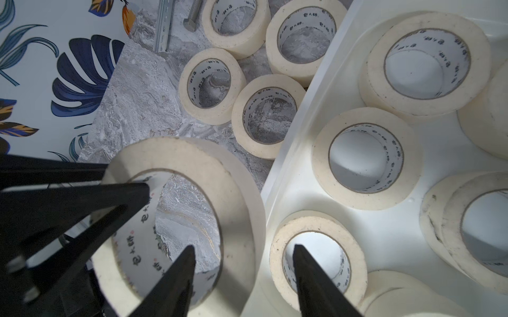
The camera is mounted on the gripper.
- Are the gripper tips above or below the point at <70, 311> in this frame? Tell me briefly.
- The gripper tips appear above the point at <70, 311> in the frame.
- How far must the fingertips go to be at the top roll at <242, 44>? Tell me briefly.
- Something like 29.6 centimeters.
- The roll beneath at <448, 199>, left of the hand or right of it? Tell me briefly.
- Pretty sure it's right.
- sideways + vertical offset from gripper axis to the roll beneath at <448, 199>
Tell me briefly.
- Shift 22.0 centimeters to the right and 3.9 centimeters down.
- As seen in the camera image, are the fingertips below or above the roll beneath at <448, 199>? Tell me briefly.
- In the camera image, the fingertips are below the roll beneath at <448, 199>.
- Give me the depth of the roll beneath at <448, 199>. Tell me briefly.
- It's 19.4 centimeters away.
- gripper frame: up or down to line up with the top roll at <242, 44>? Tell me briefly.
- You'd move up.
